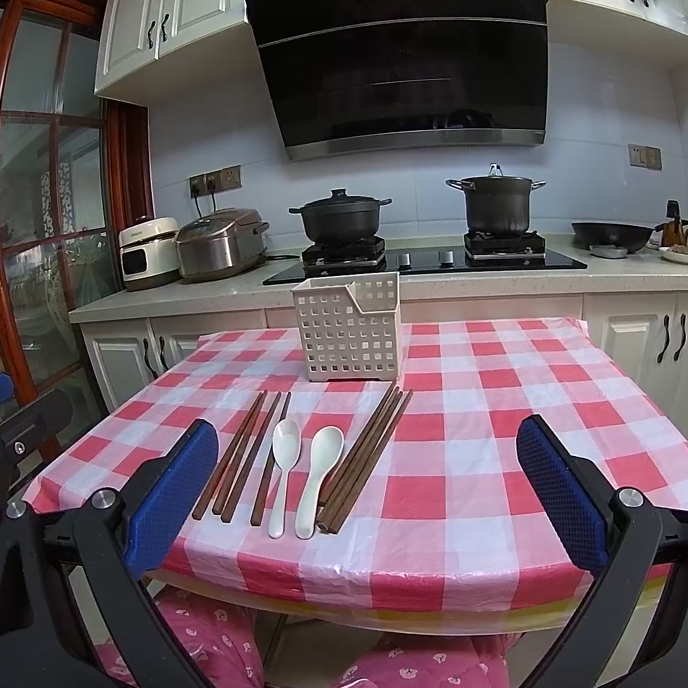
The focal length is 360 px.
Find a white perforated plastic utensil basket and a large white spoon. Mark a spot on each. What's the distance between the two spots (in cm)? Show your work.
White perforated plastic utensil basket: at (347, 318), depth ≈ 50.8 cm
Large white spoon: at (328, 440), depth ≈ 37.8 cm
Gap across the image ≈ 13.4 cm
Depth gap = 50.8 - 37.8 = 13.0 cm
Total distance = √(gap across the image² + depth gap²) = √(13.4² + 13.0²) = 18.7 cm
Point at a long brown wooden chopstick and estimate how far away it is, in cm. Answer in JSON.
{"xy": [230, 451], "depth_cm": 38.5}
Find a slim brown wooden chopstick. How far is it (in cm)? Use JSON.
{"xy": [259, 437], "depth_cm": 41.2}
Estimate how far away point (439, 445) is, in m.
0.371
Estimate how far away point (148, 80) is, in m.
0.990
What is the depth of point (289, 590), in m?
0.237
